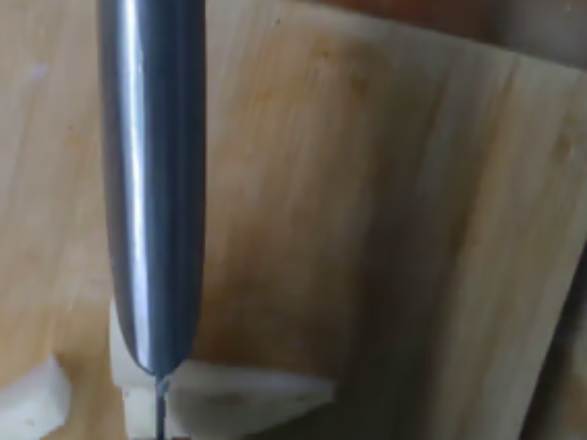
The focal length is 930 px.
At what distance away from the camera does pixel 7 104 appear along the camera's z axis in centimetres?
28.0

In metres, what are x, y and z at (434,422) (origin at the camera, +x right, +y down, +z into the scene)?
(0.045, 0.065, 0.313)

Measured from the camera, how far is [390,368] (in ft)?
1.013

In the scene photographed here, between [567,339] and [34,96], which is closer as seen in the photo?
[34,96]

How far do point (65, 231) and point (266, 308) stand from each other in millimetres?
69

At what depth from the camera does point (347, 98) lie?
0.958 feet

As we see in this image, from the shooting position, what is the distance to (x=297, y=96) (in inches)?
11.44

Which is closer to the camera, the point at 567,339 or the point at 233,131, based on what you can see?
the point at 233,131

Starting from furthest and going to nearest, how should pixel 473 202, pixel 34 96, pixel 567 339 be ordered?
pixel 567 339 → pixel 473 202 → pixel 34 96

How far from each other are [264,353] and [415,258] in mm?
57

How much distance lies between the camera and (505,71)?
0.295 m

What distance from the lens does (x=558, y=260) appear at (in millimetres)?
307

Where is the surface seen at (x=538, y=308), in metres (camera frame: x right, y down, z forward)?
(0.077, 0.028, 0.310)

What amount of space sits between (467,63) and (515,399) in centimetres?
10.9

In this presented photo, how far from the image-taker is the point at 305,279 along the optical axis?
301 mm

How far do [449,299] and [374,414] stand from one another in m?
0.044

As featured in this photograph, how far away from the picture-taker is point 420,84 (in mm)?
293

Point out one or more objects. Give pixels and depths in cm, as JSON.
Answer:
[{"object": "knife", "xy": [154, 106], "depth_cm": 14.2}]
